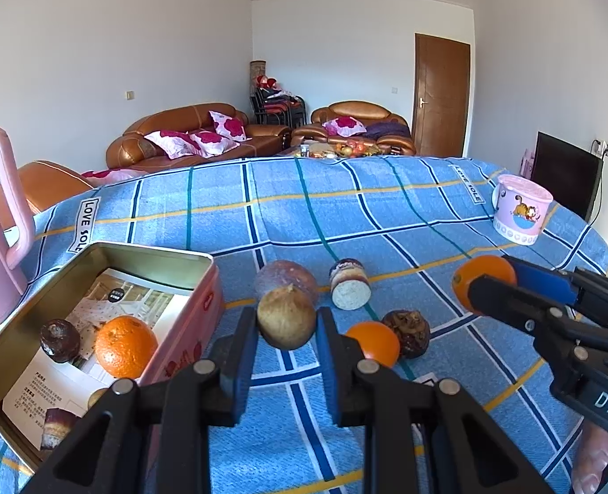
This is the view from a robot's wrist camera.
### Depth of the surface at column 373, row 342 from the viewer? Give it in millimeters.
About 158 millimeters from the camera.

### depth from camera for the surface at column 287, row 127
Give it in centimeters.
The depth is 332.1 centimeters.

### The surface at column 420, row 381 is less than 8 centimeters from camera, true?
no

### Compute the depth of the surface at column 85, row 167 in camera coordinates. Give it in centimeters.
Approximately 166.6 centimeters.

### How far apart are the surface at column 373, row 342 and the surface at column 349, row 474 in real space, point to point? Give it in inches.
My estimate is 3.2 inches.

